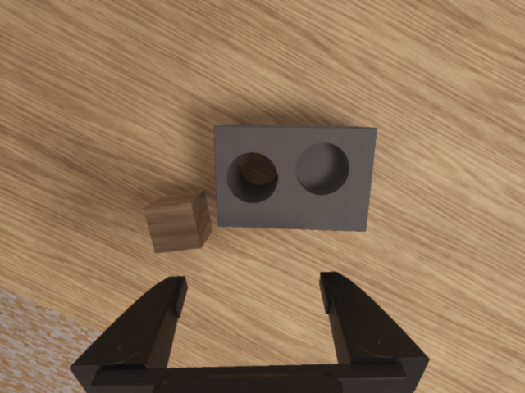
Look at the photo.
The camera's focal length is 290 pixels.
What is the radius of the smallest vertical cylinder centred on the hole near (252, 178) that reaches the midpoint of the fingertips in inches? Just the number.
2.0

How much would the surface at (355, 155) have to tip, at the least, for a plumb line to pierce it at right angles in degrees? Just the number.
0

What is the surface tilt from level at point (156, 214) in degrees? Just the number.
0

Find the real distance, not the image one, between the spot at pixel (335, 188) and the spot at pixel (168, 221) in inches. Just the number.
4.5

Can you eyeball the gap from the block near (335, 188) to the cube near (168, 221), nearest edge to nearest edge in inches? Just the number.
0.8

